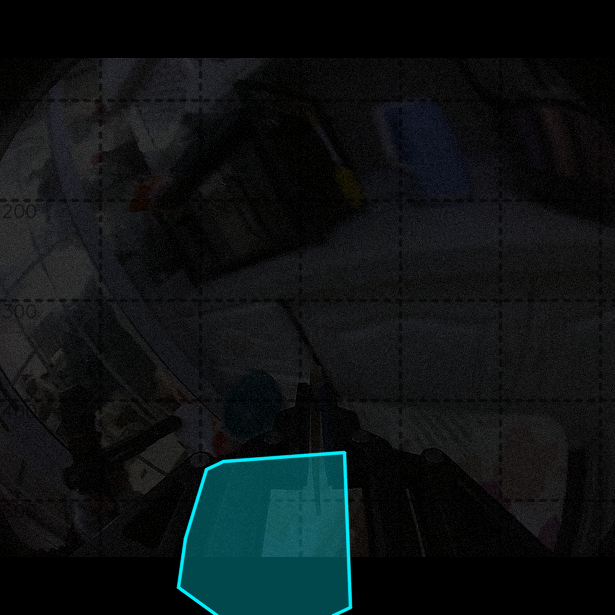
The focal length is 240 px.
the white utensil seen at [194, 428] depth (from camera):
25.1 centimeters
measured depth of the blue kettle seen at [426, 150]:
32.5 centimeters
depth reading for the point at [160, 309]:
71.0 centimeters
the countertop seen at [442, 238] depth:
27.0 centimeters
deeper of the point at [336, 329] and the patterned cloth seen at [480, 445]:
the point at [336, 329]
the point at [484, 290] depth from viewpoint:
26.4 centimeters
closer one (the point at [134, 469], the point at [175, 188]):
the point at [175, 188]
